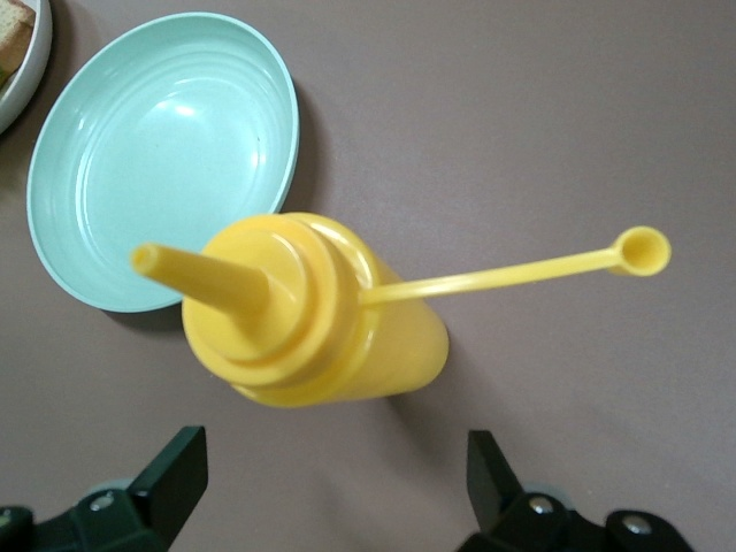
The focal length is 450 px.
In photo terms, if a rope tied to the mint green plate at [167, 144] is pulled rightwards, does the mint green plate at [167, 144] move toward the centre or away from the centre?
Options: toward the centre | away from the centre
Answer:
toward the centre
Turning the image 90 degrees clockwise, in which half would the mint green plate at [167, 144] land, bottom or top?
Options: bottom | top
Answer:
top
